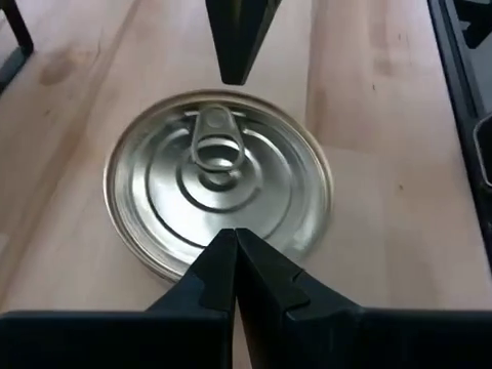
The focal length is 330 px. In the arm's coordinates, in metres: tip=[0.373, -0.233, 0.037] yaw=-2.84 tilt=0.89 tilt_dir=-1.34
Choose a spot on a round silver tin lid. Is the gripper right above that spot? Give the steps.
Round silver tin lid: pixel (217, 165)
Going straight down, the gripper lands at: (221, 282)
Gap right in the picture ≈ -0.006 m
Gap up in the picture ≈ 0.034 m
Picture right, in the arm's axes = (cos(yaw), sin(yaw)) = (cos(-2.84), sin(-2.84)) = (-0.955, -0.297)
Picture up, in the arm's axes = (-sin(yaw), cos(yaw)) = (0.297, -0.955)
Move = gap right * picture right + gap up * picture up = -0.006 * (-0.955, -0.297) + 0.034 * (0.297, -0.955) = (0.016, -0.031) m
Target = tip + move = (0.373, -0.233) + (0.016, -0.031) = (0.389, -0.264) m
Length of the move = sqrt(0.016^2 + (-0.031)^2) = 0.035 m
Lined up (within 0.02 m)? 0.035 >= 0.02, so no
